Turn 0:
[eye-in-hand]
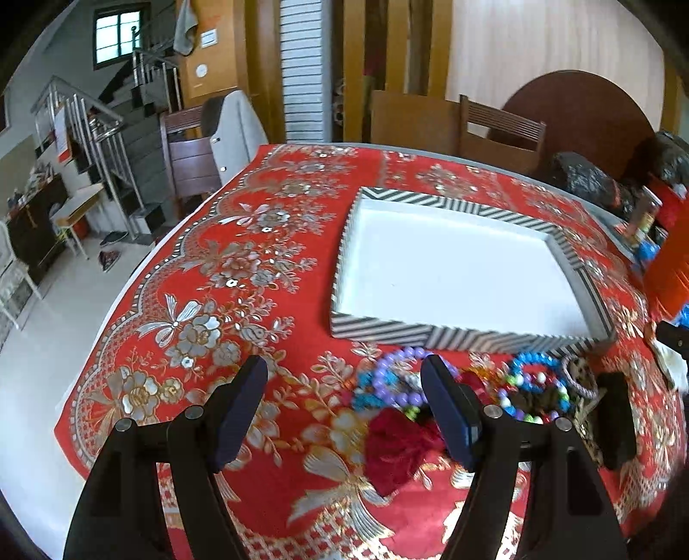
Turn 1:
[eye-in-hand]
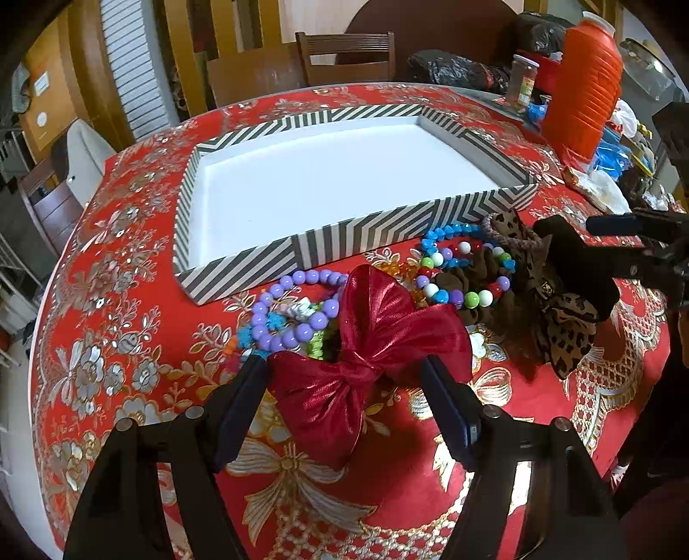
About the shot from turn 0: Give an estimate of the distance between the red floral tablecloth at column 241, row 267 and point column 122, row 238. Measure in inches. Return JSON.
{"answer_in": 91.5}
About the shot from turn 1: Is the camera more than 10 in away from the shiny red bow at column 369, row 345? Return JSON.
{"answer": false}
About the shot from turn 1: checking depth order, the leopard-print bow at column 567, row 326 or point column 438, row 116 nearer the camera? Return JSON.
{"answer": "leopard-print bow at column 567, row 326"}
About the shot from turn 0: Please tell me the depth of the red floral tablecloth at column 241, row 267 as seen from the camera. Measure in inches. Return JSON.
{"answer_in": 11.5}
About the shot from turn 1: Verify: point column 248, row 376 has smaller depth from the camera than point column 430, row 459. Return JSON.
{"answer": true}
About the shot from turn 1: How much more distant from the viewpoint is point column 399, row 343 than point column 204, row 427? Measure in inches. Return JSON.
{"answer_in": 2.1}
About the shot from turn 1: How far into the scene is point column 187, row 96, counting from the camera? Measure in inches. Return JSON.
{"answer_in": 27.6}
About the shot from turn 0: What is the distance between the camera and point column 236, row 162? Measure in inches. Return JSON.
{"answer_in": 33.4}
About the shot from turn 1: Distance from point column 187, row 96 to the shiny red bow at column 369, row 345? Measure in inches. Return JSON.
{"answer_in": 46.5}
